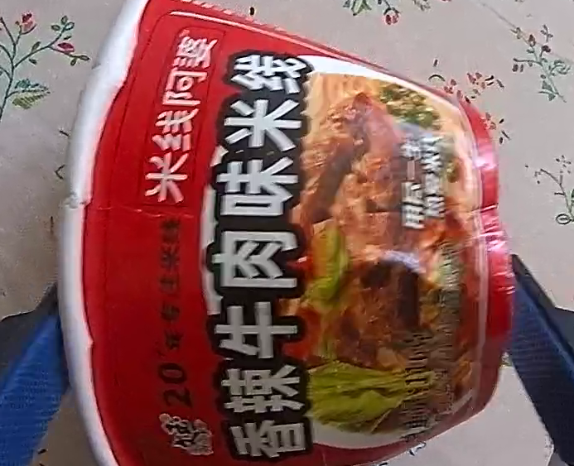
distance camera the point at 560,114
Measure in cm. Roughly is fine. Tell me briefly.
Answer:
22cm or so.
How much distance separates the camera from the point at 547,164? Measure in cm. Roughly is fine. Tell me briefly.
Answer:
Maybe 21cm.
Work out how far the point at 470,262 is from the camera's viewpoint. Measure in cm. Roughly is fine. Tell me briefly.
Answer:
Approximately 9cm.
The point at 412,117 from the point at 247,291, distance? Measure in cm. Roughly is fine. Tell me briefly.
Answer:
Estimated: 5cm.
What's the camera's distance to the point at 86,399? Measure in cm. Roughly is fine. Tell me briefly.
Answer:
About 9cm from the camera.
